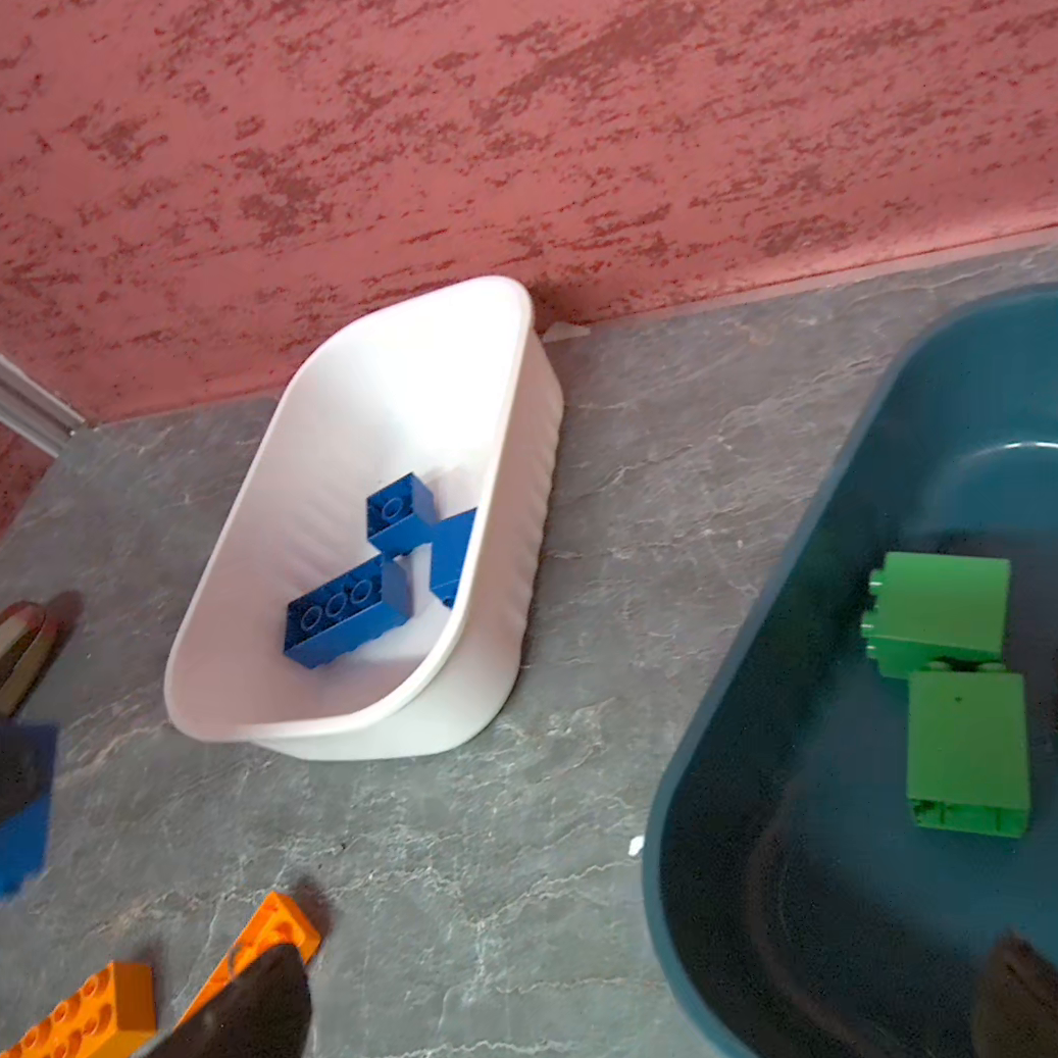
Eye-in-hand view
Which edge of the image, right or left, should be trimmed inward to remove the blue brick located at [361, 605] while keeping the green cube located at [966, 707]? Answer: left
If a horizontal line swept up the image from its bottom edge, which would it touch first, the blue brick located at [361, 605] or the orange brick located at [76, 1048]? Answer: the orange brick
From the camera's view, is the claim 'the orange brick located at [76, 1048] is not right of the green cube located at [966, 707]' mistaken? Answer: no
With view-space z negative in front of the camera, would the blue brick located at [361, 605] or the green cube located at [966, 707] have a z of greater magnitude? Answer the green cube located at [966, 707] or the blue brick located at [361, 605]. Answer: the blue brick
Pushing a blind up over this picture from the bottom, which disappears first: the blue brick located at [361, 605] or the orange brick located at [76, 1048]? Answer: the orange brick
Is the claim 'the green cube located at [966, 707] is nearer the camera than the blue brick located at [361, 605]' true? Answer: yes
